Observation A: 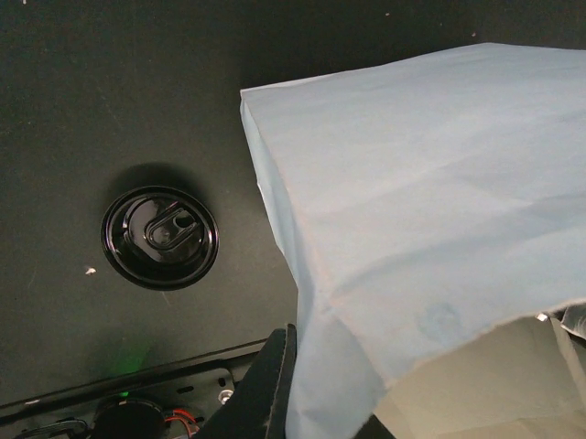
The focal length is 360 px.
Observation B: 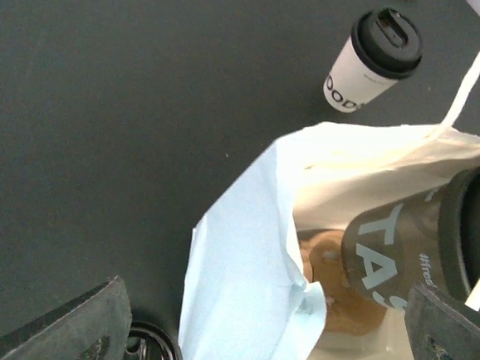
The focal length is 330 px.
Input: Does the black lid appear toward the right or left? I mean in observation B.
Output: right
